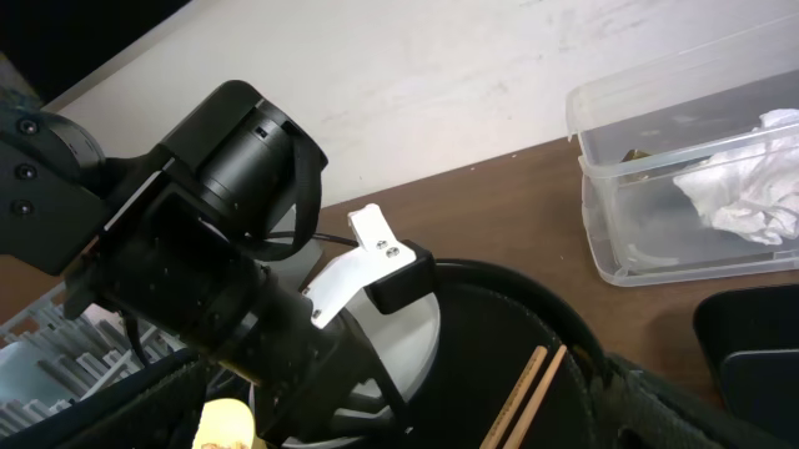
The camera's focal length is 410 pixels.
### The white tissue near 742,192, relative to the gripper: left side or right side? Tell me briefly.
The white tissue near 742,192 lies to the gripper's right.

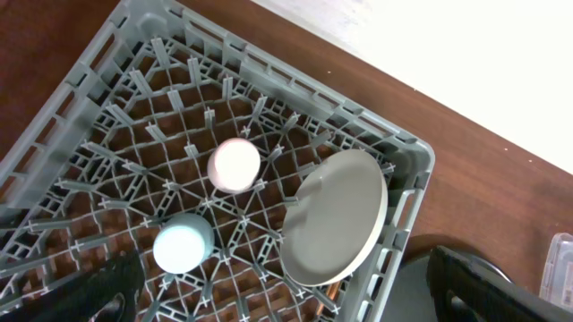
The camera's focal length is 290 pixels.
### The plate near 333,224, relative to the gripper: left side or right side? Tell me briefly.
The plate near 333,224 lies to the gripper's right.

